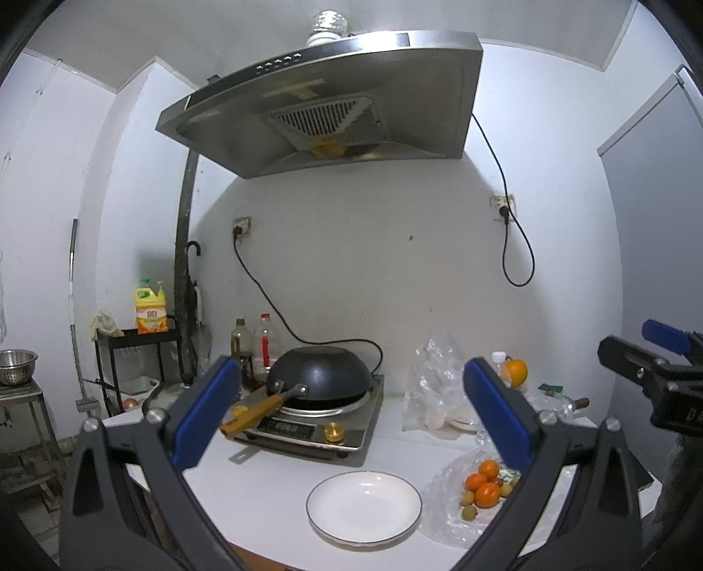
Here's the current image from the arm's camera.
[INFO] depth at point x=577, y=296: 69.7 centimetres
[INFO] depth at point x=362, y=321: 90.2 centimetres
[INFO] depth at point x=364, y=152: 89.8 centimetres
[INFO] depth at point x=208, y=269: 108.3 centimetres
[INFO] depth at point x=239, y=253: 104.2 centimetres
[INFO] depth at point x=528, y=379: 73.8 centimetres
